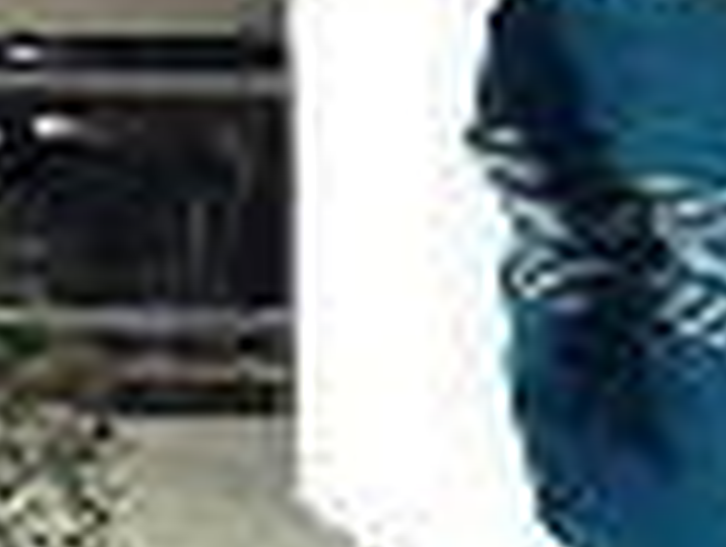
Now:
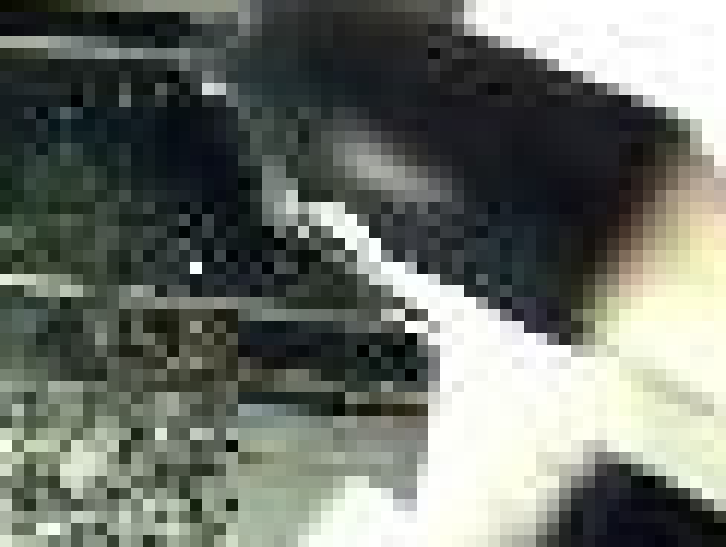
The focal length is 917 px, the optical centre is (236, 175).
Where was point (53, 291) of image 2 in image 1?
out of view
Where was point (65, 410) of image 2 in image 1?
out of view
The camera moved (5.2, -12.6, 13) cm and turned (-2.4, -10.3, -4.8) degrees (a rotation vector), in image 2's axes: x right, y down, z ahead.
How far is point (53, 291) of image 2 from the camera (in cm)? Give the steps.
Match in image 1: out of view, so can't triangulate
Estimated depth ≈ 257.3 cm
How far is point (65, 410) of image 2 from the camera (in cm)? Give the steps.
Match in image 1: out of view, so can't triangulate
Estimated depth ≈ 252.9 cm
